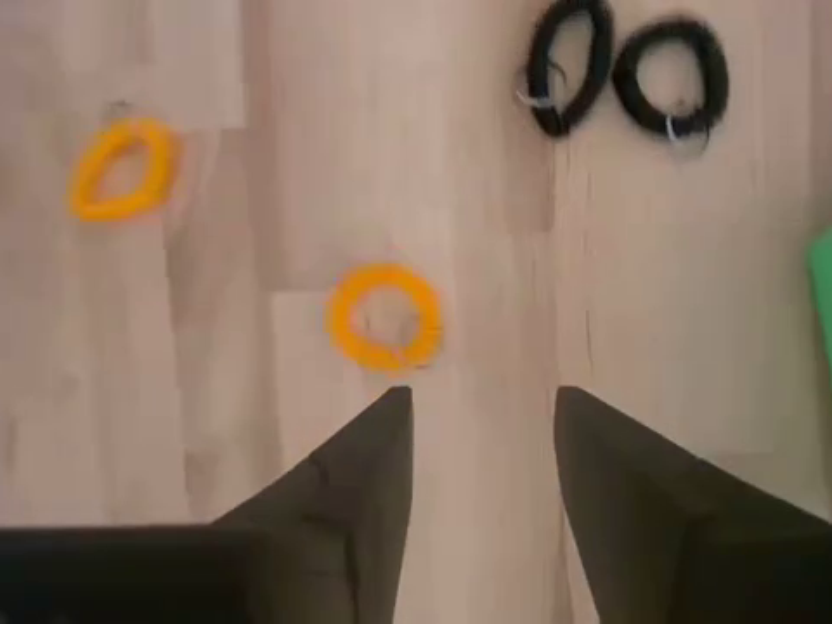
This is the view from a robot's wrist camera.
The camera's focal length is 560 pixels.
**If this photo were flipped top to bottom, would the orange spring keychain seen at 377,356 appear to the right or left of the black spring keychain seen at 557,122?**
Left

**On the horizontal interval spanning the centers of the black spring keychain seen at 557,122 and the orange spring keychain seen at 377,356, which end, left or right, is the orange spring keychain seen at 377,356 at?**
Left

